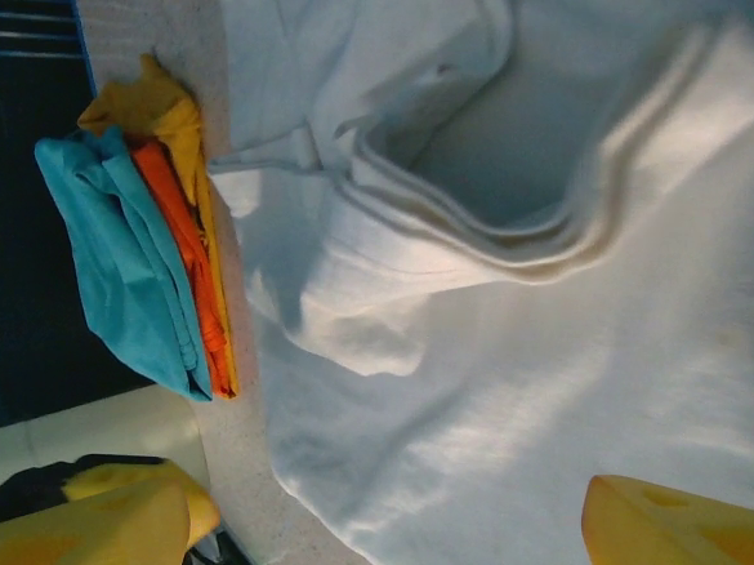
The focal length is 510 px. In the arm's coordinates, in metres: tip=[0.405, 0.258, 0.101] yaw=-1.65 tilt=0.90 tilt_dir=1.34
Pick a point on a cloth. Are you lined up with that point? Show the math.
Cloth: at (138, 303)
Spot straight below the gripper: (620, 368)
Offset right in the image ≈ -0.314 m
Offset up in the image ≈ -0.046 m (measured parallel to the ground, though from here the point appears above the landing spot)
Image right, in the arm's axes = (cos(yaw), sin(yaw)) = (cos(-1.65), sin(-1.65)) = (-0.079, -0.997)
Image up, in the arm's axes = (-sin(yaw), cos(yaw)) = (0.997, -0.079)
Move = offset right · image right + offset up · image up = -0.314 · (-0.079, -0.997) + (-0.046) · (0.997, -0.079) = (-0.021, 0.317) m
New position = tip + move = (0.405, 0.258) + (-0.021, 0.317) = (0.384, 0.575) m
Length of the move = √((-0.021)² + 0.317²) = 0.318 m
Lined up (within 0.02 m)? 0.318 ≥ 0.02, so no
